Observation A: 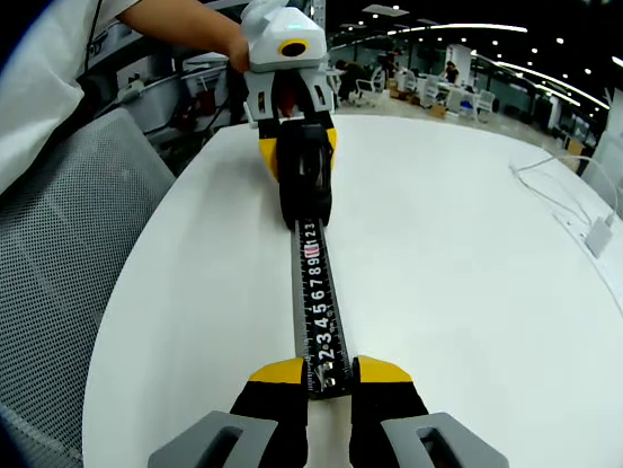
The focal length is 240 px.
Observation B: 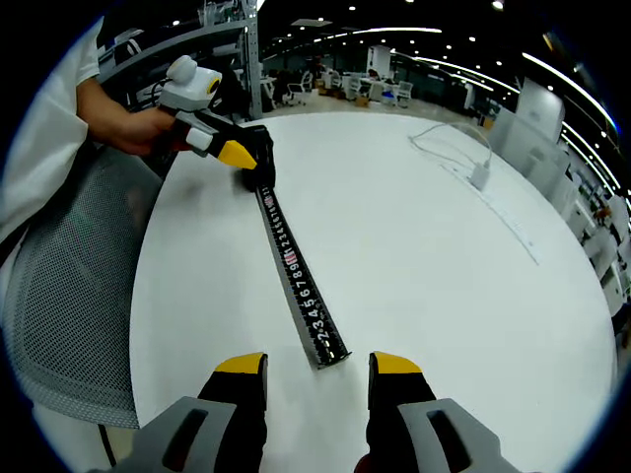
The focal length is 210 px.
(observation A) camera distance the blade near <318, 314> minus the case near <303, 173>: -51 mm.
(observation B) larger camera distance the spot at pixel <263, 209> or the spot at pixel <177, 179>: The spot at pixel <177, 179>.
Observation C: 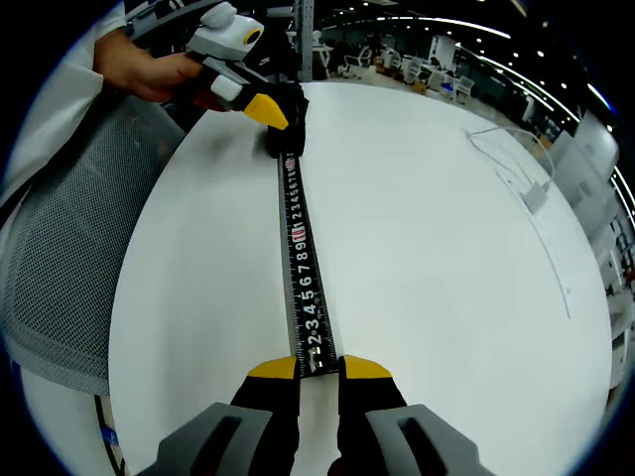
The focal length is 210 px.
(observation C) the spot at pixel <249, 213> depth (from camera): 185 mm.
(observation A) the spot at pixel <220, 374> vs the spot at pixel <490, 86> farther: The spot at pixel <490, 86>.
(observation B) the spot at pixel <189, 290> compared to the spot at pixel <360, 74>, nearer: The spot at pixel <189, 290>.
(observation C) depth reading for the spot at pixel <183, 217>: 180 mm.
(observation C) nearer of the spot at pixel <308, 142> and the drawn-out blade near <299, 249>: The drawn-out blade near <299, 249>.
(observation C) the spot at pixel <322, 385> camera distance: 119 mm.
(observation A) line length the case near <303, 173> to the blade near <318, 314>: 109 mm.
